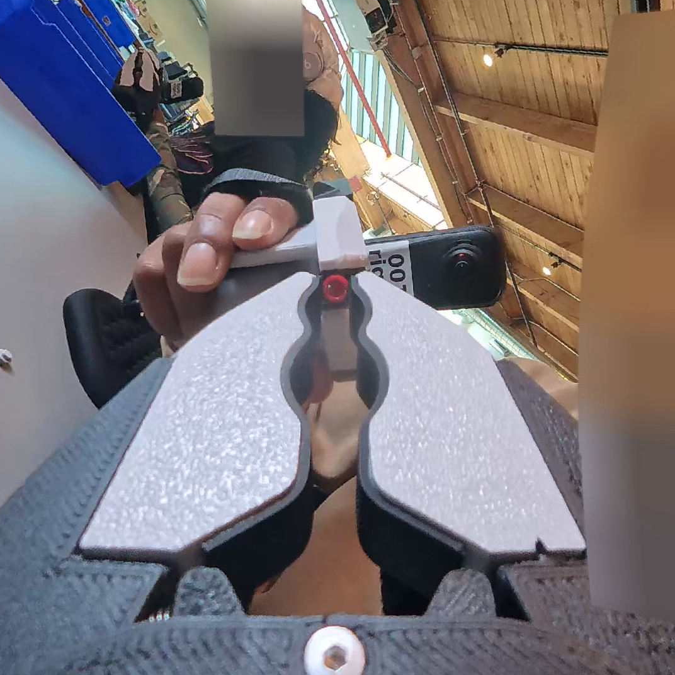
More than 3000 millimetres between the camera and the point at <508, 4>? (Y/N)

Y.

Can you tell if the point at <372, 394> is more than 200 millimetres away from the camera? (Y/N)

N.

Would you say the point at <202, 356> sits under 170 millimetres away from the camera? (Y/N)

Y.

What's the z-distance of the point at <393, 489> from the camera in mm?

72

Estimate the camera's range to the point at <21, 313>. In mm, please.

290

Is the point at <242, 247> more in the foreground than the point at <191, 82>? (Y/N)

Y.

